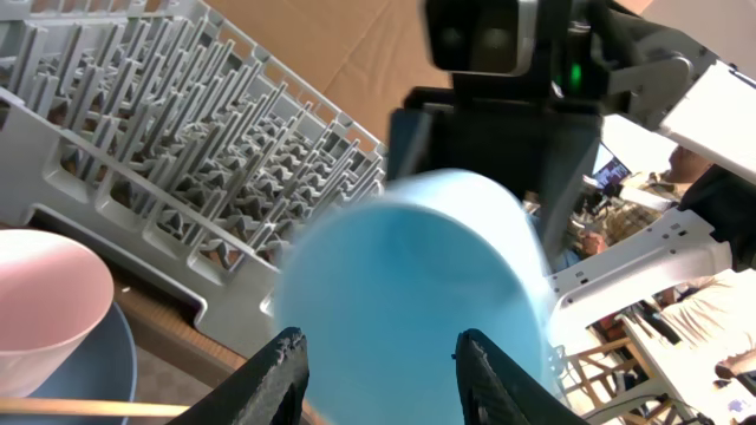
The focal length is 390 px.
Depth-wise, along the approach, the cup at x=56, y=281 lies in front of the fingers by 10.8 centimetres.
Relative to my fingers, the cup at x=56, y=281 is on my left.
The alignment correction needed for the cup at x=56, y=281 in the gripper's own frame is 18.8 centimetres left and 6.0 centimetres down.
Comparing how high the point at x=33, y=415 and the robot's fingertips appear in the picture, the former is lower.
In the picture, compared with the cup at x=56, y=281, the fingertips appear lower.
